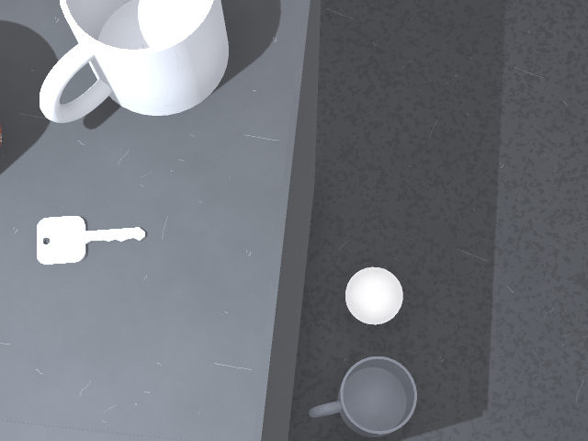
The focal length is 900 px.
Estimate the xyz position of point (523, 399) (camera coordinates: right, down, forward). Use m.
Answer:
(0.273, 0.213, 1.072)

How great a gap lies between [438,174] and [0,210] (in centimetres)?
74.6

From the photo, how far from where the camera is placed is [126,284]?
480mm

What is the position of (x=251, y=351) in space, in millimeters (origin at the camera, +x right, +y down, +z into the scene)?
(-22, 68, 469)

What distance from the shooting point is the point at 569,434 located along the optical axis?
1.06 meters

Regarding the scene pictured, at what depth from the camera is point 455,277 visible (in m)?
1.11

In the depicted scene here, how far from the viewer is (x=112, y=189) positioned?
1.622 ft

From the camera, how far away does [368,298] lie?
1041mm

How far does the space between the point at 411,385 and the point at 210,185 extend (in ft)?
1.91

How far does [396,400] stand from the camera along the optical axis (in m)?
1.07

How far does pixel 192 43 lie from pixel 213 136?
0.230 ft

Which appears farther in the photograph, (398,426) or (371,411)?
(371,411)

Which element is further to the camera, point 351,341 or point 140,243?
point 351,341

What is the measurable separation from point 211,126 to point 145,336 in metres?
0.12

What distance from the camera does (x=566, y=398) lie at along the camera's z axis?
107.2 centimetres

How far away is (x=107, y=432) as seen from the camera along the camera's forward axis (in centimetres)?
45.8

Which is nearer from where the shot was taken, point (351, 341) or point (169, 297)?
point (169, 297)

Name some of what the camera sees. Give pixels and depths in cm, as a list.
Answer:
- ball [374,295]: 104.0 cm
